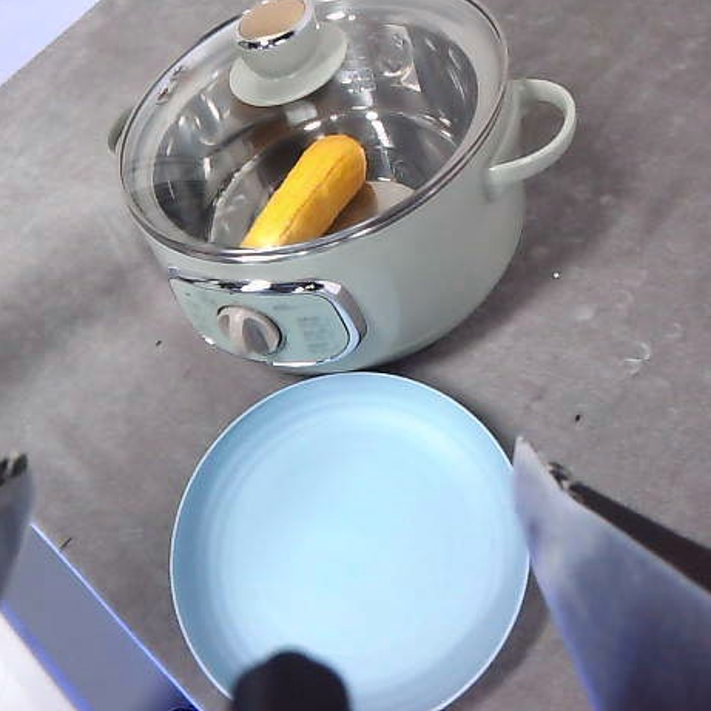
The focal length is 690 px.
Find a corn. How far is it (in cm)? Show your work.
Location: (326, 175)
Edge pixels: (283, 182), (334, 220)
Span in pixels = √((334 − 283)² + (220 − 182)²) = 64 px
Real span ≈ 4.2 cm
Distance from the camera = focal length × real span / span in pixels = 690 × 4.2 / 64 = 45.3 cm
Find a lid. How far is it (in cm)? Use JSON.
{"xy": [392, 62], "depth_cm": 47.5}
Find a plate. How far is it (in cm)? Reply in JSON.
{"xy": [347, 532], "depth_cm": 39.8}
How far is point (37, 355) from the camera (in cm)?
56.6
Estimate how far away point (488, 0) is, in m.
0.640
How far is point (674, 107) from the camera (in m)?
0.502
